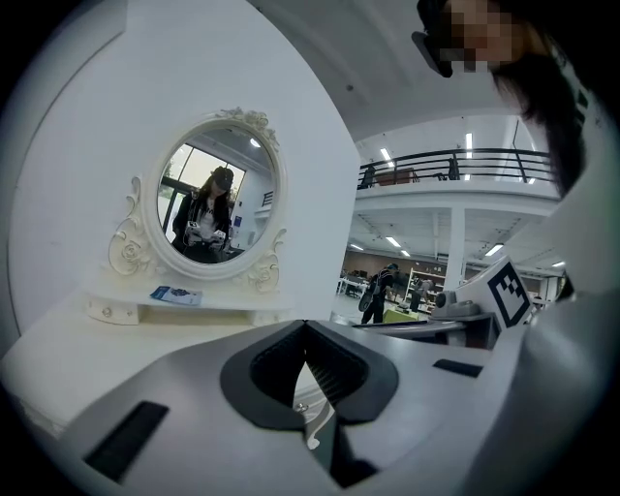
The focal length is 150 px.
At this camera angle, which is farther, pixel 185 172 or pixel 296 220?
pixel 296 220

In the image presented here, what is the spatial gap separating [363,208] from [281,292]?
3.058 m

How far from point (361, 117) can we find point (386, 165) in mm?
1435

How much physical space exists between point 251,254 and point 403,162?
153.54 inches

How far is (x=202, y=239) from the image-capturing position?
0.469m

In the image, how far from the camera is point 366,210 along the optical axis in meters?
3.183

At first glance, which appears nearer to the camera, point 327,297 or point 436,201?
point 327,297

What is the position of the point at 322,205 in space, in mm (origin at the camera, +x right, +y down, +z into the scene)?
(71, -249, 842)

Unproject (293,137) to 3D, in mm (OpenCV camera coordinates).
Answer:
(-84, -551, 622)

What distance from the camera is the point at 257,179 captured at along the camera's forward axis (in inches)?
22.92

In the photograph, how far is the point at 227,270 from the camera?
50.6 cm

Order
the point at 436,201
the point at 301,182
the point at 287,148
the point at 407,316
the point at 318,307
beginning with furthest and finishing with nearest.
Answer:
the point at 407,316 → the point at 436,201 → the point at 318,307 → the point at 301,182 → the point at 287,148

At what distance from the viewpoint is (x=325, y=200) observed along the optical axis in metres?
0.856

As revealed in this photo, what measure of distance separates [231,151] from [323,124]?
644 millimetres

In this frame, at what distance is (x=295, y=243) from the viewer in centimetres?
73.1

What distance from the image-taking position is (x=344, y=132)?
97.1cm

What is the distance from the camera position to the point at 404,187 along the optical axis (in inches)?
96.44

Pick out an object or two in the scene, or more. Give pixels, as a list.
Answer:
- small drawer knob [300, 406]
- oval mirror [218, 213]
